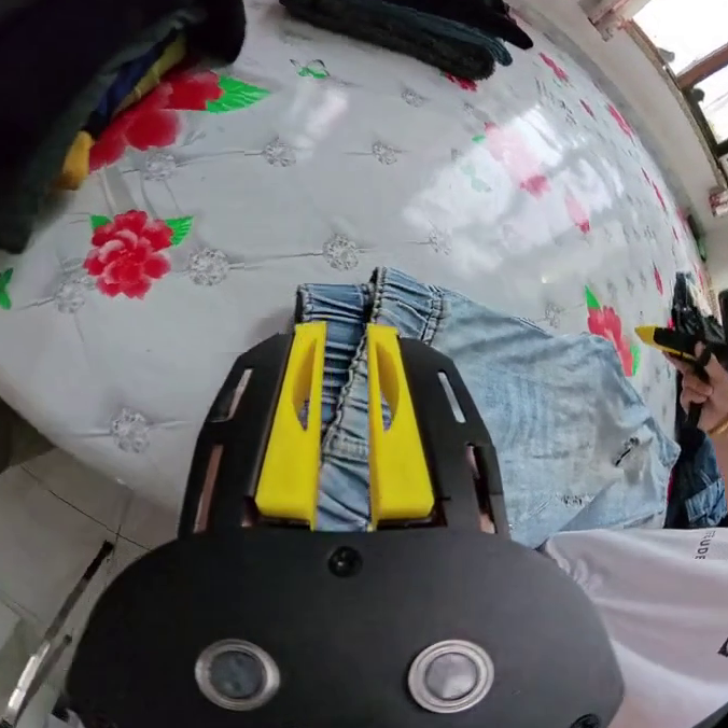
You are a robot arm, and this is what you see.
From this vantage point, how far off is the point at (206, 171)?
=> 26.6 cm
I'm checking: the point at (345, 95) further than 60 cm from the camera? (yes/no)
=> no
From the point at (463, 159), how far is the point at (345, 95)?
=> 21.9 cm
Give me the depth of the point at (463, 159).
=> 41.1 cm
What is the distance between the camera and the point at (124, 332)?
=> 23.2 cm
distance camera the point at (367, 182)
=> 34.0 cm
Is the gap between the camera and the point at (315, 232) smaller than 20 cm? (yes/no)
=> no
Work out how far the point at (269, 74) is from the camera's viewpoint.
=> 29.1 cm
